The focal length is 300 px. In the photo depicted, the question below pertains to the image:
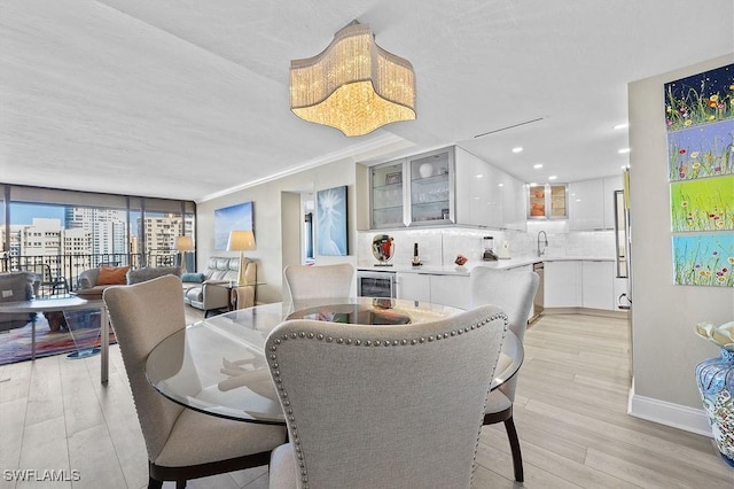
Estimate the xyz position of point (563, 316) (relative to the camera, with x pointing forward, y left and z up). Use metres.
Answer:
(4.68, -3.04, -1.11)

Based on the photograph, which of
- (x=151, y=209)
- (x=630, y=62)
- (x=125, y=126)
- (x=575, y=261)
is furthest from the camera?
(x=151, y=209)

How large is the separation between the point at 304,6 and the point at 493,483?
2411 millimetres

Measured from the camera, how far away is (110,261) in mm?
7320

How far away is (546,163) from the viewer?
4070mm

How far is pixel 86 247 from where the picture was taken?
7070 mm

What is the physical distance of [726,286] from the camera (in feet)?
5.79

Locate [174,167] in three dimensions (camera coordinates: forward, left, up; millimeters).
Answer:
(4754, 3018, 1216)

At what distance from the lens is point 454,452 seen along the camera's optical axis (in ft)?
2.13

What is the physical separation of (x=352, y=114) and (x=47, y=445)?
2.57 metres

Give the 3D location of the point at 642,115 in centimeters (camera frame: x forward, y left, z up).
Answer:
(201, -183, 86)

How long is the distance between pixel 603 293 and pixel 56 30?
647 centimetres

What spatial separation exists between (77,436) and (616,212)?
6.53 m

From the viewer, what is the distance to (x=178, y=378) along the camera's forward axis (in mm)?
1093

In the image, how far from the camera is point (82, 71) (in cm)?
214

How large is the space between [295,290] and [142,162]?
3.72 metres

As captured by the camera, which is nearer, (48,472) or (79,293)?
(48,472)

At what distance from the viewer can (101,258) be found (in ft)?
23.8

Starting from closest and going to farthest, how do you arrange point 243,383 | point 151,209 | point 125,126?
1. point 243,383
2. point 125,126
3. point 151,209

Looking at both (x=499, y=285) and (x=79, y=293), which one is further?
(x=79, y=293)

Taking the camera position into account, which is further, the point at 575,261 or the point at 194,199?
the point at 194,199

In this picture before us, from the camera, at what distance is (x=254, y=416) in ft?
2.80

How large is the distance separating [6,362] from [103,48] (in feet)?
10.7
